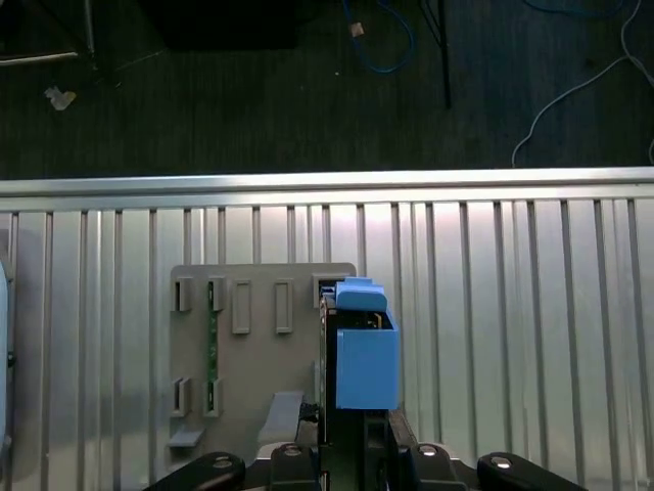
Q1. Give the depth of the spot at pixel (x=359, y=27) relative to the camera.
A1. Approx. 132.5 cm

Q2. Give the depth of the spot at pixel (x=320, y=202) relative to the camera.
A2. Approx. 46.4 cm

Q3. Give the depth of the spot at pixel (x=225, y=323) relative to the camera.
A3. Approx. 44.5 cm

